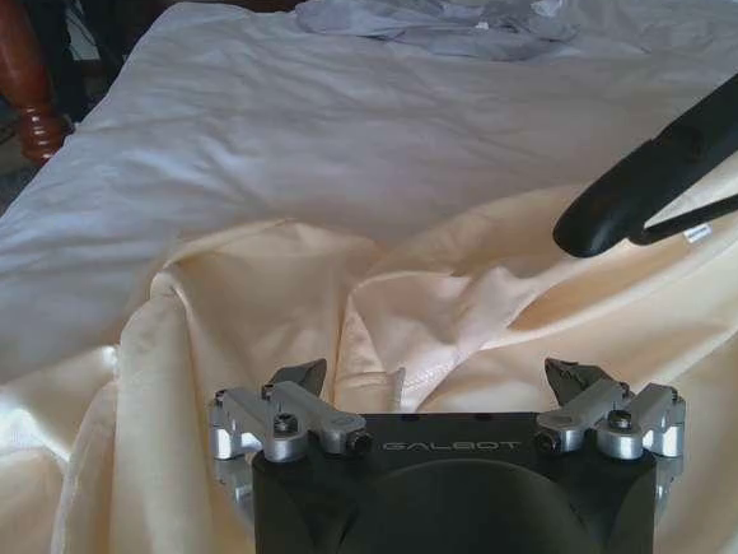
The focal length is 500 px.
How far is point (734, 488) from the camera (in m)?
0.255
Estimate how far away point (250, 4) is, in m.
2.632
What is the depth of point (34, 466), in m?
0.230
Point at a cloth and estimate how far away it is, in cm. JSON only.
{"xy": [499, 31], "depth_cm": 99.4}
